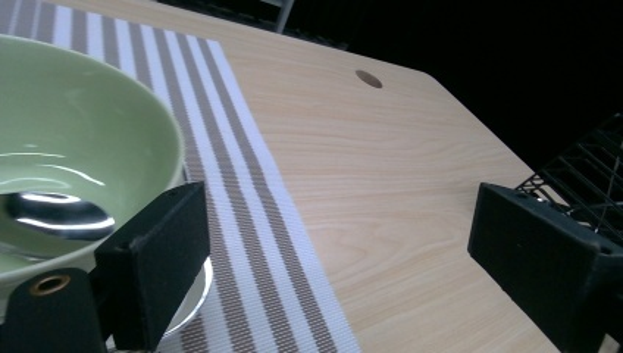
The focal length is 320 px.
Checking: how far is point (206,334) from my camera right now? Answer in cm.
15.7 cm.
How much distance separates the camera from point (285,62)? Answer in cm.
41.8 cm.
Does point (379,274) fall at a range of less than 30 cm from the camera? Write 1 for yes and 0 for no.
1
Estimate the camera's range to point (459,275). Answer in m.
0.270 m.
